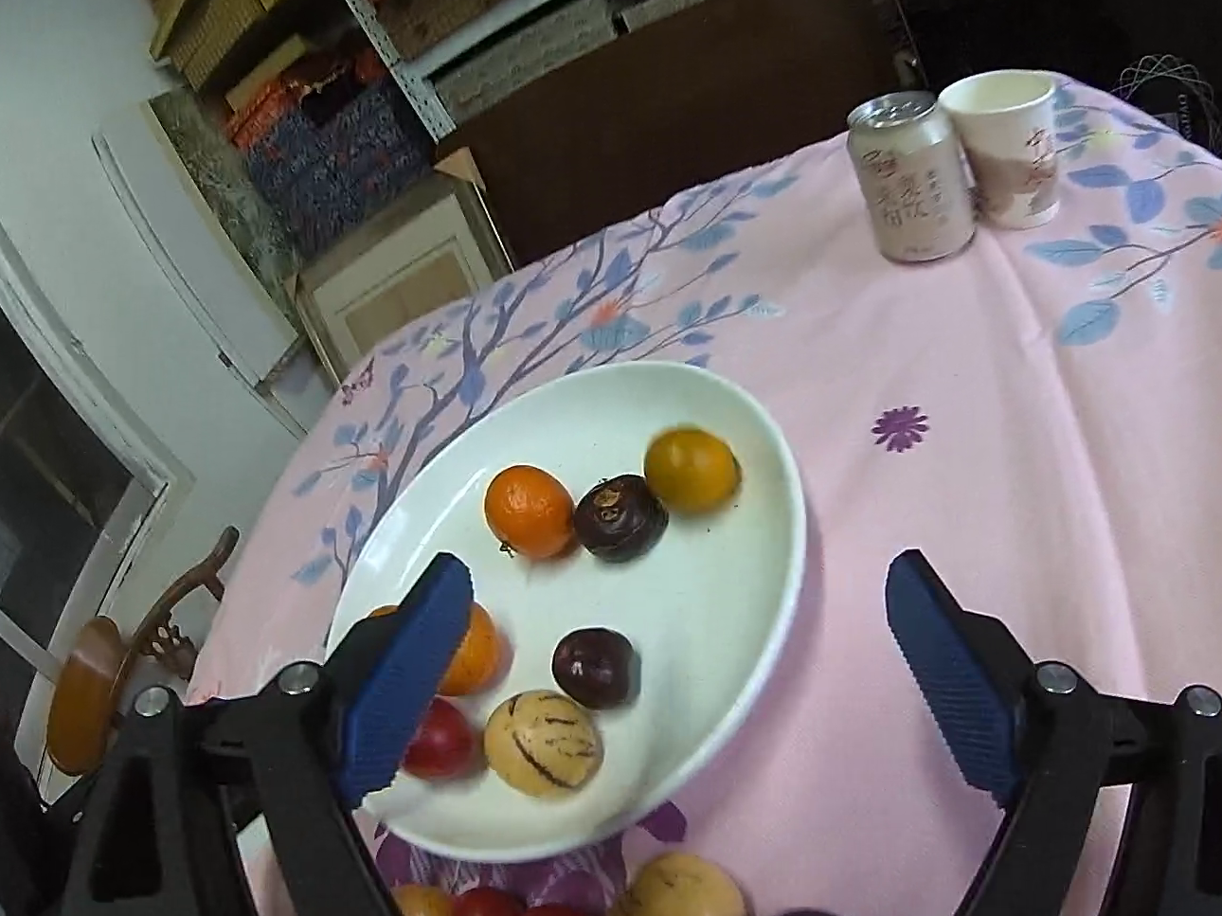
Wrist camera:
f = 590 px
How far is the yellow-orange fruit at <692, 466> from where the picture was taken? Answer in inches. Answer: 9.3 inches
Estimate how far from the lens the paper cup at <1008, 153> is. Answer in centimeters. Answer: 26.8 centimeters
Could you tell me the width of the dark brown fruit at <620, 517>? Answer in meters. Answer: 0.039 meters
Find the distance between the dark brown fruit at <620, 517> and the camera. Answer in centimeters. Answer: 24.4 centimeters
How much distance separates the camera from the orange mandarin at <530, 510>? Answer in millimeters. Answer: 252 millimeters
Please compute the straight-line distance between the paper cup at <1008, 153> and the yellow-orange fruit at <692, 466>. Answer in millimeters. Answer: 245 millimeters
